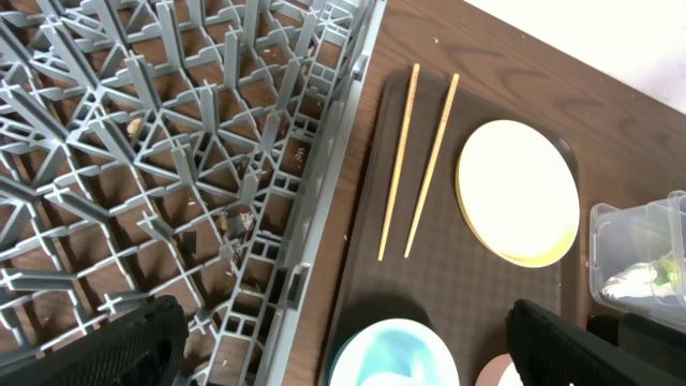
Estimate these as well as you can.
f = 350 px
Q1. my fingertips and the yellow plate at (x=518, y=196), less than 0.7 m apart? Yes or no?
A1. Yes.

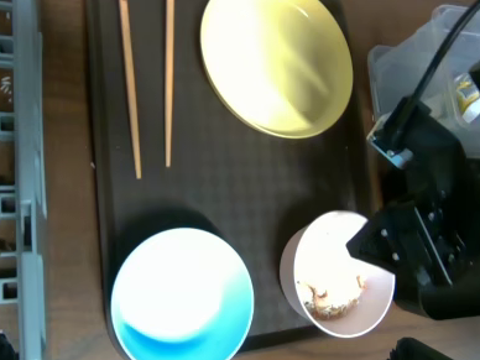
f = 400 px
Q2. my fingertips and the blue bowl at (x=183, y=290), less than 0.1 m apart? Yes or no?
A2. No.

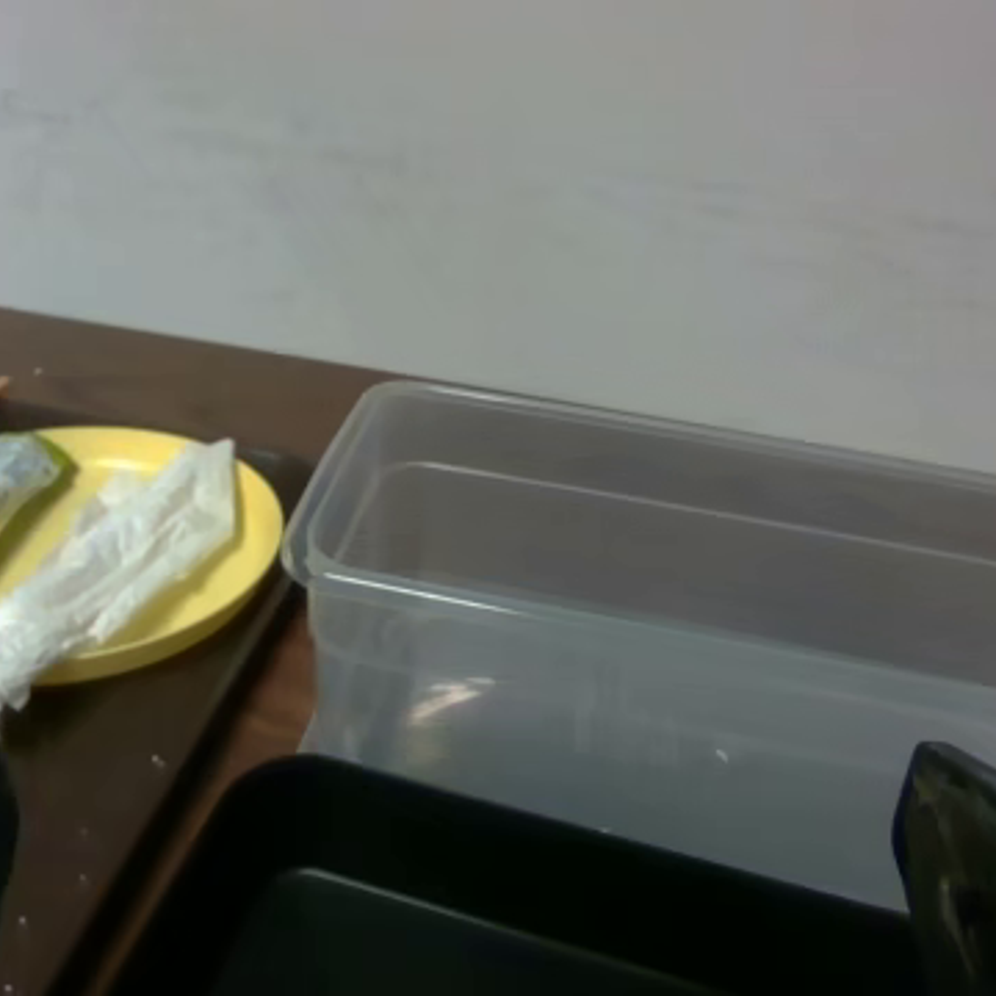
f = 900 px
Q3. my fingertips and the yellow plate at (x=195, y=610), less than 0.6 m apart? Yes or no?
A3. Yes.

